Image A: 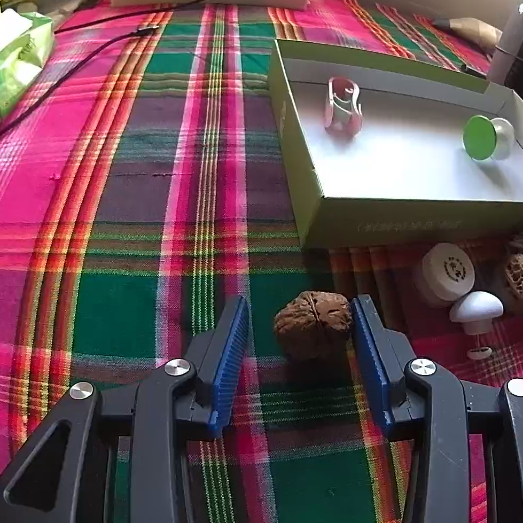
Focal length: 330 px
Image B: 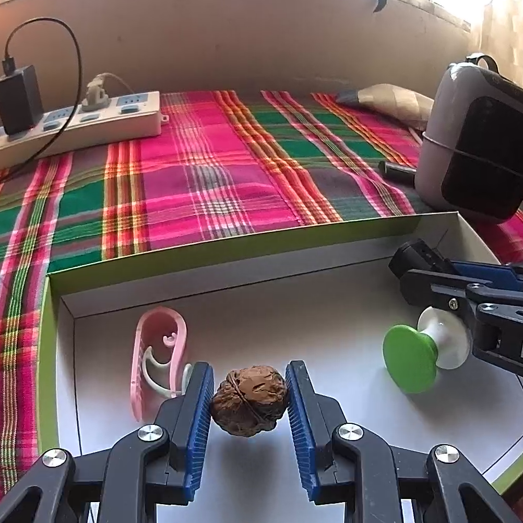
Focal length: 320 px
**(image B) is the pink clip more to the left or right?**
left

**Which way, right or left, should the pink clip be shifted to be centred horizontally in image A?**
left

